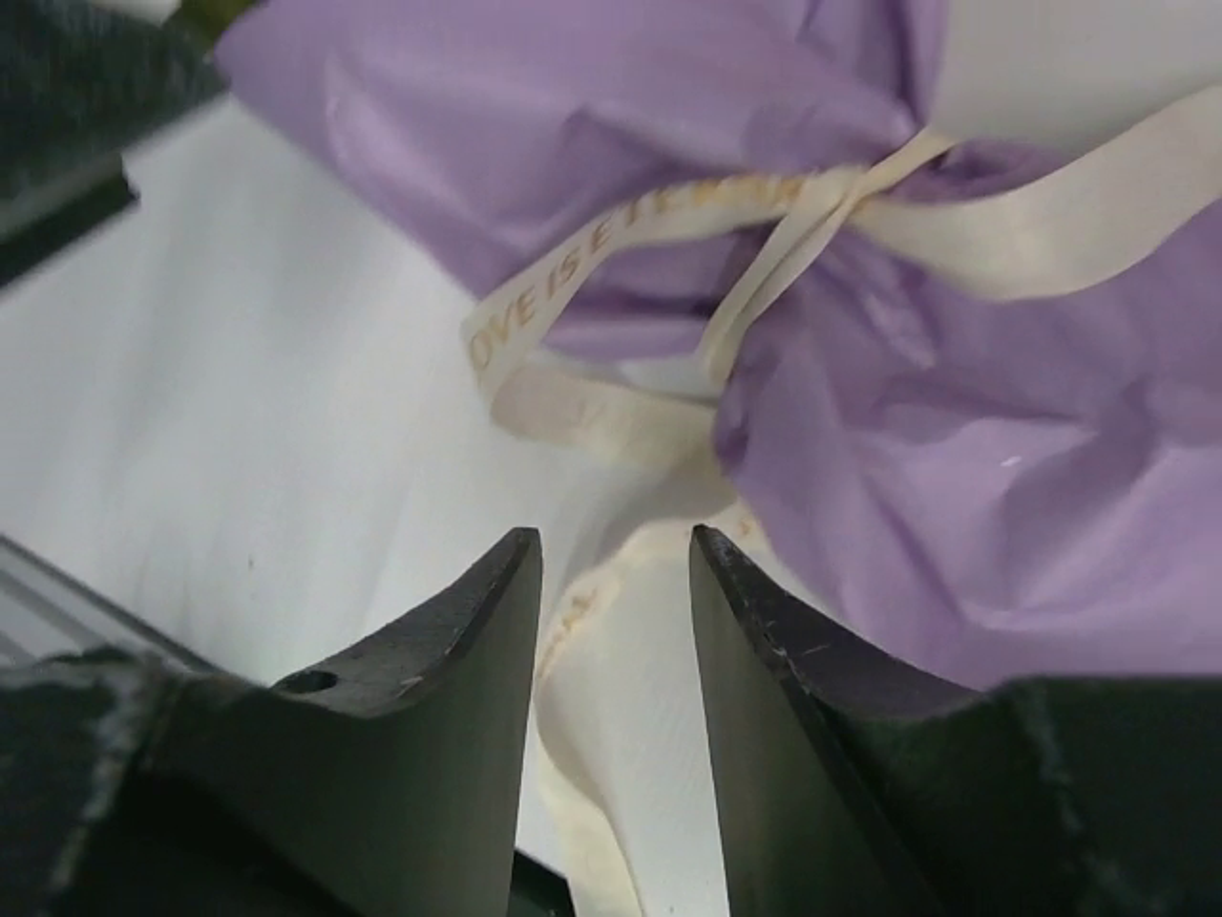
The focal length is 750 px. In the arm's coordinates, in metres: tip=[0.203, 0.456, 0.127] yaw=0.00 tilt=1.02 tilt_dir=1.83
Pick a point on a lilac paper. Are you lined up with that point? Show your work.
Lilac paper: pixel (990, 478)
Where the gripper would land, going straight down: (740, 523)
Gap right in the picture ≈ 0.073 m
Gap up in the picture ≈ 0.011 m
Picture right, in the arm's axes = (cos(yaw), sin(yaw)) = (cos(0.00), sin(0.00)) = (1.000, 0.000)
Picture up, in the arm's axes = (-sin(yaw), cos(yaw)) = (0.000, 1.000)
Move = gap right · picture right + gap up · picture up = 0.073 · (1.000, 0.000) + 0.011 · (0.000, 1.000) = (0.073, 0.011) m
Target = tip + move = (0.203, 0.456) + (0.073, 0.011) = (0.276, 0.467) m
Distance to move = √(0.073² + 0.011²) = 0.074 m
Lined up (within 0.02 m)? 0.074 ≥ 0.02, so no
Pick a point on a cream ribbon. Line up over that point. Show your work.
Cream ribbon: pixel (1054, 237)
Where the gripper would land, going straight down: (740, 523)
Gap right in the picture ≈ 0.086 m
Gap up in the picture ≈ 0.061 m
Picture right, in the arm's axes = (cos(yaw), sin(yaw)) = (cos(0.00), sin(0.00)) = (1.000, 0.000)
Picture up, in the arm's axes = (-sin(yaw), cos(yaw)) = (0.000, 1.000)
Move = gap right · picture right + gap up · picture up = 0.086 · (1.000, 0.000) + 0.061 · (0.000, 1.000) = (0.086, 0.061) m
Target = tip + move = (0.203, 0.456) + (0.086, 0.061) = (0.289, 0.517) m
Distance to move = √(0.086² + 0.061²) = 0.105 m
Lined up to begin with (within 0.02 m)? 0.105 ≥ 0.02, so no
